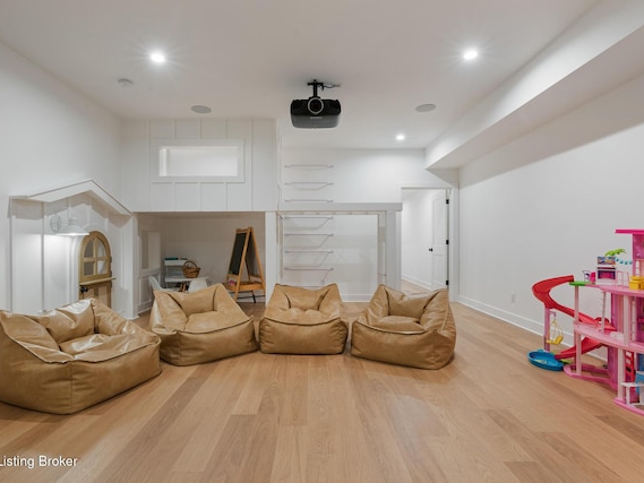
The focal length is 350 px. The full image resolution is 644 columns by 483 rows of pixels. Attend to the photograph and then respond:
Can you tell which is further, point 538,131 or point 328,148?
point 328,148

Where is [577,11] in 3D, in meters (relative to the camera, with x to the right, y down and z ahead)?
(2.04, -1.84, 2.83)

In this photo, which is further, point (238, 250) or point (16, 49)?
point (238, 250)

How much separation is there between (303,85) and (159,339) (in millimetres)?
3174

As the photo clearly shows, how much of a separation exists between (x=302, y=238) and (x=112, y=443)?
196 inches

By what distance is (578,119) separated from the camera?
3.78 m

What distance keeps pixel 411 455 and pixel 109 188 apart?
493 centimetres

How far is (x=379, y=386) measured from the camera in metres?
2.80

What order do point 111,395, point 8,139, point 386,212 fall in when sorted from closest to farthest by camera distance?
point 111,395
point 8,139
point 386,212

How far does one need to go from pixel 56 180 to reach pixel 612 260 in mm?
5509

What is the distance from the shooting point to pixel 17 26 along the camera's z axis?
2905 millimetres

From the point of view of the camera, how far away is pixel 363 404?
2.48 meters

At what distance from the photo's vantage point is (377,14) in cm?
284

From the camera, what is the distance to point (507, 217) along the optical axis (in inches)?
200

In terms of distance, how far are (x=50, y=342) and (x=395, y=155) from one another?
6.06 metres

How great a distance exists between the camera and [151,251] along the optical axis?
6068 millimetres

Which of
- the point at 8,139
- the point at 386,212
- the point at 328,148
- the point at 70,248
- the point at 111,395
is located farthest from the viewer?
the point at 328,148

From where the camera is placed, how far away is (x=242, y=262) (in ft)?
18.2

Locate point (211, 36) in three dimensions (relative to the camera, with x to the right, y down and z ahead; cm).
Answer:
(-101, -185, 311)

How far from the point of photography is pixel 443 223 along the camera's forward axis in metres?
7.06

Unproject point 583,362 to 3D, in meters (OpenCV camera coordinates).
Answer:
(2.52, 1.17, 3.42)

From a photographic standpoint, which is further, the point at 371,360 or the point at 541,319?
the point at 541,319

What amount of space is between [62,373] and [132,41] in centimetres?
286
